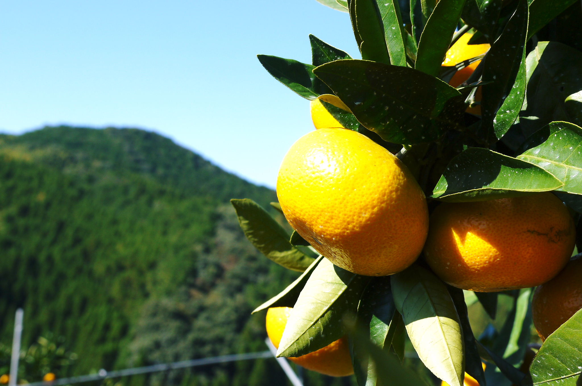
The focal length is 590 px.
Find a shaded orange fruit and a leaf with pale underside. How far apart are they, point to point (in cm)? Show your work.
Shaded orange fruit: at (500, 242), depth: about 26.8 cm
Leaf with pale underside: at (490, 178), depth: about 23.8 cm
Offset in the image plane: about 3.2 cm
Depth offset = 26.8 - 23.8 = 3.0 cm
Total distance = sqrt(offset in the image plane^2 + depth offset^2) = sqrt(3.2^2 + 3.0^2) = 4.4 cm
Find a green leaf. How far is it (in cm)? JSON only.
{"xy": [390, 98], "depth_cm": 25.2}
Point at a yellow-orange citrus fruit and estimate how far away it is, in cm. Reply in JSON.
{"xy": [353, 201], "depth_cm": 25.9}
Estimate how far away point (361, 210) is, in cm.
25.8
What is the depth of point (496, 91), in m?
0.268
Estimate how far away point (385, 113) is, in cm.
25.5
